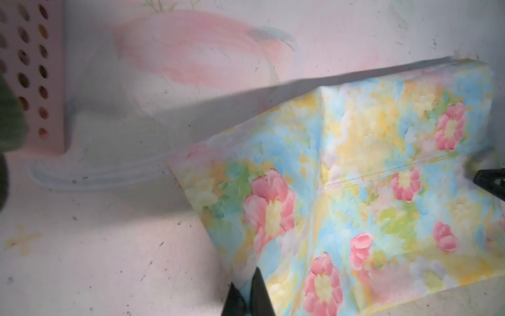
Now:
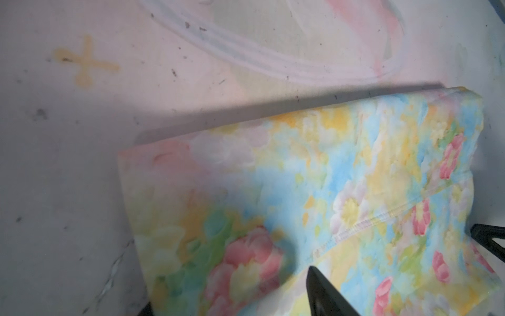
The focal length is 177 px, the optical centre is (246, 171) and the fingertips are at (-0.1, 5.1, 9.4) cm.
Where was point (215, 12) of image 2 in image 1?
[90, 161]
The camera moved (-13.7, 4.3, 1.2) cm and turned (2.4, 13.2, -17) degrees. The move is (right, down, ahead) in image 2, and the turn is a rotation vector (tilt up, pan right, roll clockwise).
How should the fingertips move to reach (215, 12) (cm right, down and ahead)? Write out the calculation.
Same point in image 1: (90, 161)
Lens distortion: small
With the camera's turn undone = (90, 161) rotated by (-2.4, -13.2, 17) degrees = (12, 102)
Parallax in x = 12 - 215 = -203 px
Pixels from centre = 12 - 246 = -234 px
Depth = (focal length × move right - pixels from centre × move ahead) / parallax = (177 × (-13.7) - (-234) × 1.2) / (-203) = (-2424.9 - (-280.8)) / (-203) = -2144.1 / (-203) = 10.6 cm
Right of the camera ≈ -1.8 cm
Down from the camera ≈ -8.9 cm
From the fingertips = (right, down, depth) - fingertips = (-1.8, -8.9, 10.6) - (-0.1, 5.1, 9.4) = (-1.7, -14.0, 1.2) cm
Between the fingers? no
